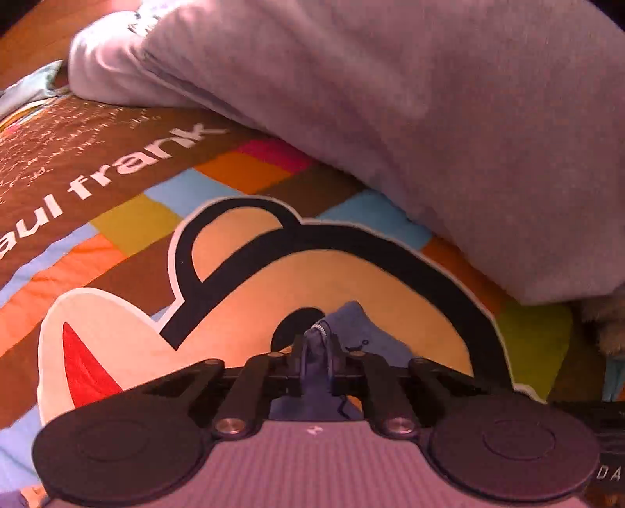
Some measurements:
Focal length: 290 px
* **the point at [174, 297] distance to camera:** 18.5cm
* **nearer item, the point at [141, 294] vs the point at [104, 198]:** the point at [141, 294]
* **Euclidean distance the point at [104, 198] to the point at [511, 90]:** 35.9cm
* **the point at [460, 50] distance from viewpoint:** 10.7cm
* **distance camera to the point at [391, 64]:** 14.1cm
